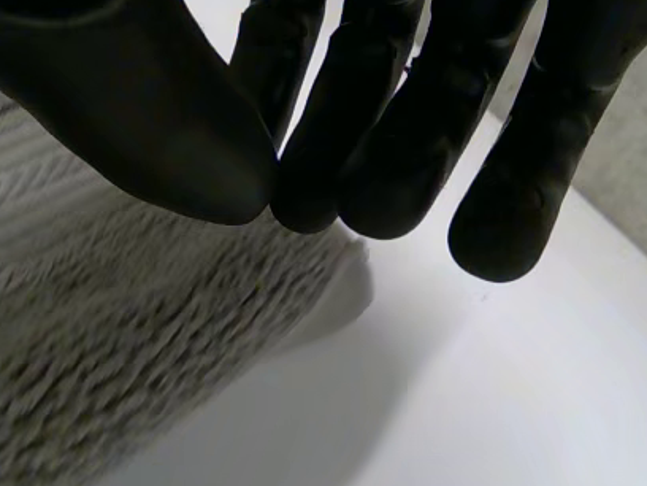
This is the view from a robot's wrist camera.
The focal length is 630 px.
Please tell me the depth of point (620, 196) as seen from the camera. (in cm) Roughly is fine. 49 cm.
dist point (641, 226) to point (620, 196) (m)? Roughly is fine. 0.03 m.
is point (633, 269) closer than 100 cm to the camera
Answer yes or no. Yes.
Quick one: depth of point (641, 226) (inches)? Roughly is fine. 19 in.
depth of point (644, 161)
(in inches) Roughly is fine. 19 in.
